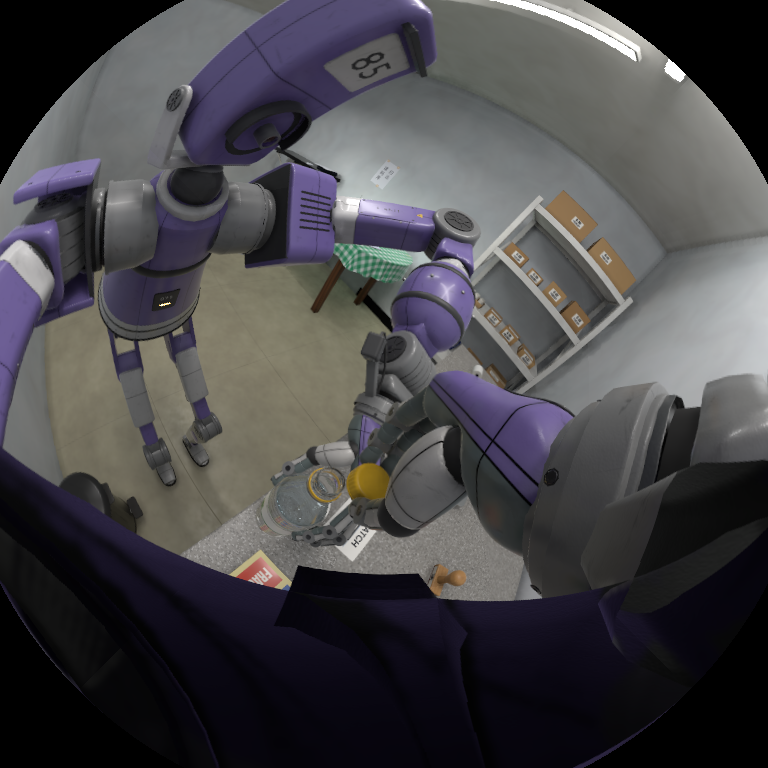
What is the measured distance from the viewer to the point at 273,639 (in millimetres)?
23

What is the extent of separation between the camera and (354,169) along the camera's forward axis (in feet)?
7.238

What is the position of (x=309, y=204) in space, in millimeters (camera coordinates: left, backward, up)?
(114, -323, 275)

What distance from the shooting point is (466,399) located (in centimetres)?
9.4

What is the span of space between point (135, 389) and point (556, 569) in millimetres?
815

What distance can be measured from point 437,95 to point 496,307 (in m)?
2.372

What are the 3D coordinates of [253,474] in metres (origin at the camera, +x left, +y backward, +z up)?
(0.651, -1.137, -0.452)

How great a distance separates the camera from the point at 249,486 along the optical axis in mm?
1089

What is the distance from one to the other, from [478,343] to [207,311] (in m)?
2.253

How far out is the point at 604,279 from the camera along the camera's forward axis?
1.142 meters

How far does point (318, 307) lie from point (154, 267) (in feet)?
6.444

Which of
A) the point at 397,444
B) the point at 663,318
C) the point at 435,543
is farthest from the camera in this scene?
the point at 663,318

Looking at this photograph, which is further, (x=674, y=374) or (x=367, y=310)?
(x=367, y=310)

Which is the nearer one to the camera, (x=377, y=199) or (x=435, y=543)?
(x=435, y=543)

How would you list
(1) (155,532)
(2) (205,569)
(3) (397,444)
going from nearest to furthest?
1. (2) (205,569)
2. (3) (397,444)
3. (1) (155,532)

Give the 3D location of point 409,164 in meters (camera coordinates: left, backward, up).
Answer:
(-0.251, -1.922, 2.159)

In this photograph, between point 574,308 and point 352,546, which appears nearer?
point 352,546

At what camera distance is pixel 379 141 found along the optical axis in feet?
6.347

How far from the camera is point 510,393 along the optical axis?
9.0 cm

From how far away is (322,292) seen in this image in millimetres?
2028

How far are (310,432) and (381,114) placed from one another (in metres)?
3.281

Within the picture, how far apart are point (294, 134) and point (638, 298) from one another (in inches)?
85.42

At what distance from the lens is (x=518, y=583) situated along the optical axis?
19.34 inches
